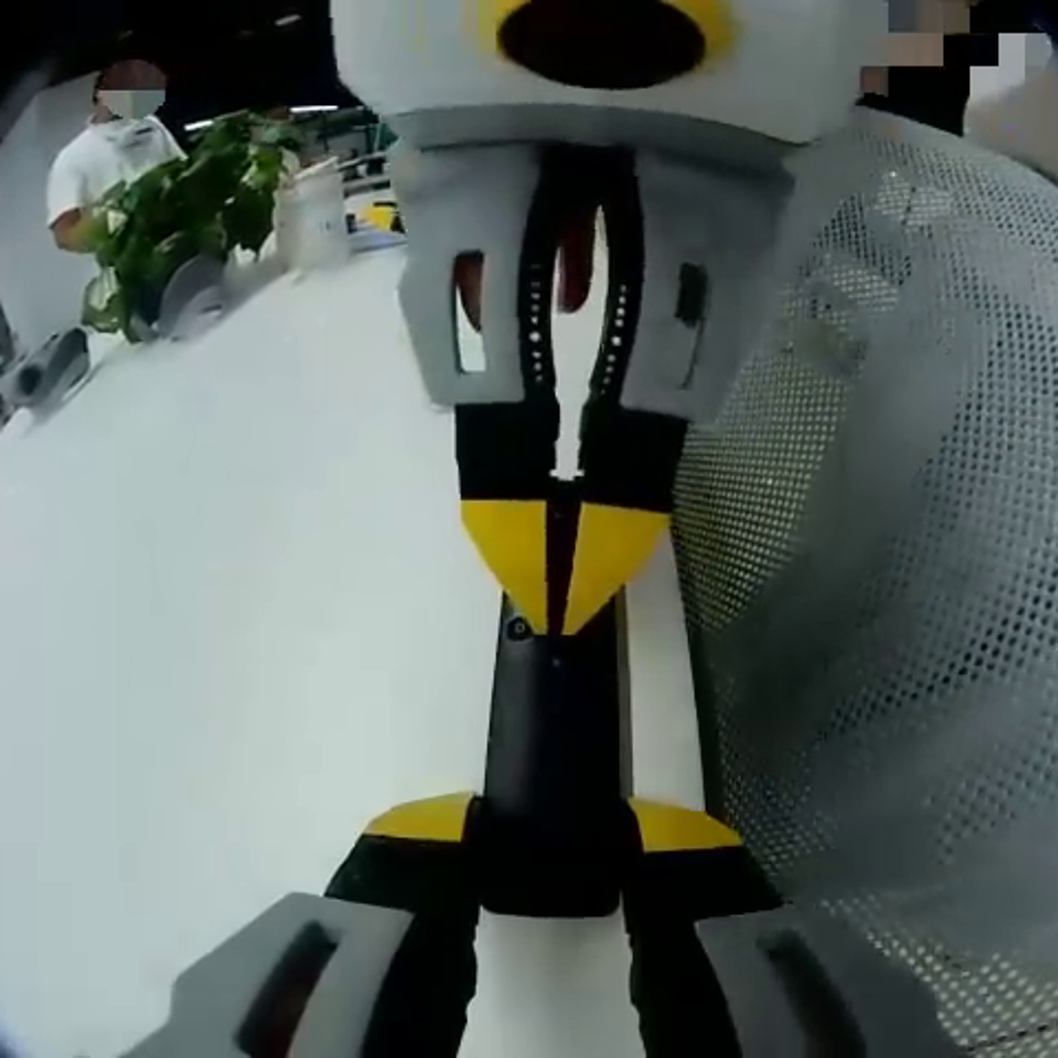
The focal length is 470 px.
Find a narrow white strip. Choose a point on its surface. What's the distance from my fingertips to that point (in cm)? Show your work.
Where the fingertips would meet: pixel (547, 749), depth ≈ 12.4 cm
Narrow white strip: pixel (657, 706), depth ≈ 14.3 cm
Forward = object depth - fingertip depth = 14.3 - 12.4 = 1.9 cm
Right of the fingertips ≈ 3.5 cm
Down from the fingertips ≈ -0.7 cm
Distance = √(forward² + right² + down²) = √(1.9² + 3.5² + (-0.7)²) = 4.0 cm
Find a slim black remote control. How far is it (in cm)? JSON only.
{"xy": [547, 739], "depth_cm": 12.9}
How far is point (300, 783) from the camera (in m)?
0.12
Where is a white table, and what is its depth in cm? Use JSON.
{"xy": [159, 640], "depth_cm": 14.8}
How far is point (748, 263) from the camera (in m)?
0.08
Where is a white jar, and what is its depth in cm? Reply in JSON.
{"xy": [307, 214], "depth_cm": 37.0}
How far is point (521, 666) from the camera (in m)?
0.14
